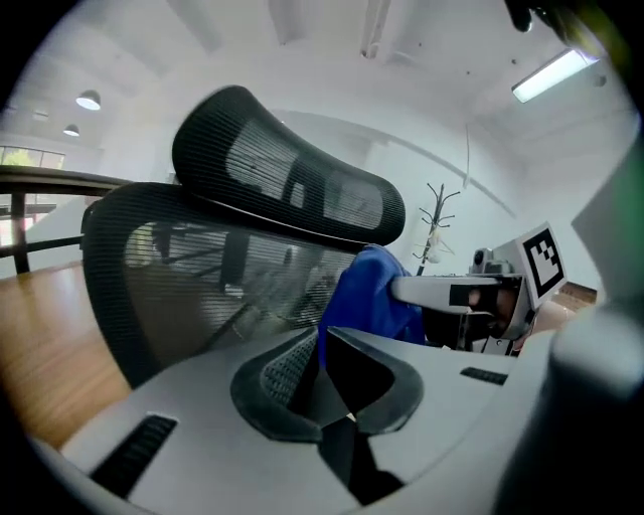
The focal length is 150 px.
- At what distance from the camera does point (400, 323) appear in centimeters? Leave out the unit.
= 14.6
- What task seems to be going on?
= Handling a blue cloth at a chair
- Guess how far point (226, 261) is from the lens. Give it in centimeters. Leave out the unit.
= 15.9
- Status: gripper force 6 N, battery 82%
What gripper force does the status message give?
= The gripper force is 6 N.
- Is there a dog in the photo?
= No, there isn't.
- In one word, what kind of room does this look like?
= Office
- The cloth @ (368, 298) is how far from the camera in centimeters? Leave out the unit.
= 14.3
